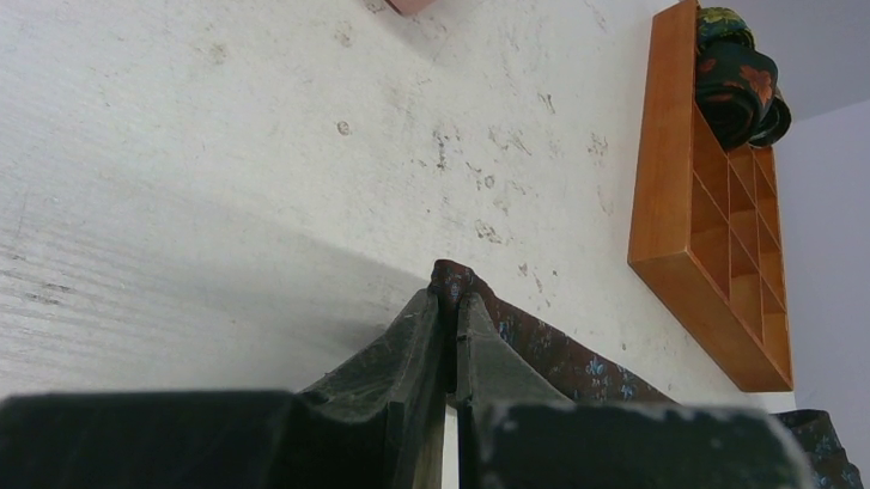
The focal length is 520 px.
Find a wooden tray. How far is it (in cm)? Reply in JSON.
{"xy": [705, 227], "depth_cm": 48.2}
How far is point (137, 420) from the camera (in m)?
0.032
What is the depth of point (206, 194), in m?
0.183
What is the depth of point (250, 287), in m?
0.188
